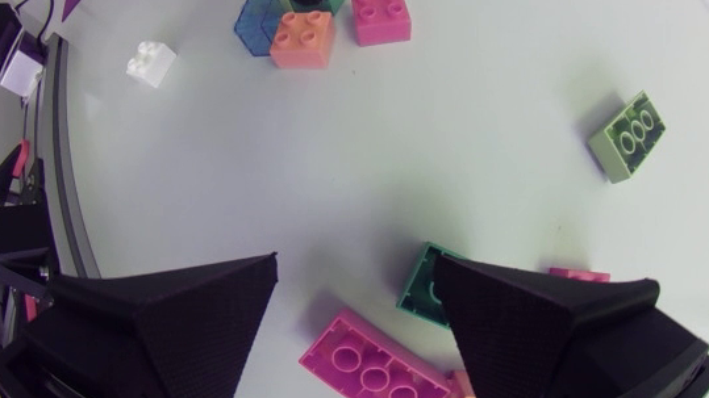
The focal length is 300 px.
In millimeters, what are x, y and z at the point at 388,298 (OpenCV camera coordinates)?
(17, 49, 141)

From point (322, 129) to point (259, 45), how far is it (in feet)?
0.230

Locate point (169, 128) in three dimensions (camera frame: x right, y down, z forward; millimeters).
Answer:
(-130, -48, 176)

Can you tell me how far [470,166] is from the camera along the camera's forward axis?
5.72 inches

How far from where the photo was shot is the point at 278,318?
0.146m

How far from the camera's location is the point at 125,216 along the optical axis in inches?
6.73

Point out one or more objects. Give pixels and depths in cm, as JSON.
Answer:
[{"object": "dark green square", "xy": [421, 285], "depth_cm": 12.6}, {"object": "white brick", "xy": [147, 63], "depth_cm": 16.8}]

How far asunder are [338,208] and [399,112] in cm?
6.0

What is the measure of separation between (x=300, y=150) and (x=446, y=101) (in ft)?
0.276

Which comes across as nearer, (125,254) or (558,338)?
(558,338)

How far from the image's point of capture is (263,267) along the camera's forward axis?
0.099m

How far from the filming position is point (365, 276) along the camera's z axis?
0.144 meters

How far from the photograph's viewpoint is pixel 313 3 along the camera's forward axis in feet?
0.292

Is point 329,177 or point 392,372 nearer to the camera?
point 392,372

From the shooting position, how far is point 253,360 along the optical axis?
144 mm

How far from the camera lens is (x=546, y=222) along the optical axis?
0.135 m

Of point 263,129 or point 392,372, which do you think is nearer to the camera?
point 392,372
